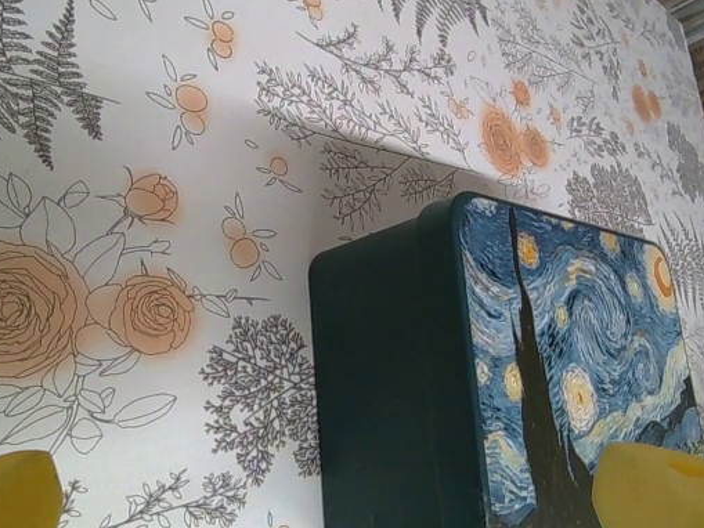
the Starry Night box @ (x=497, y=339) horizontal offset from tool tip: right: 5.2 cm
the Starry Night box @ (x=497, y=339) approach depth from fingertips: 6.7 cm
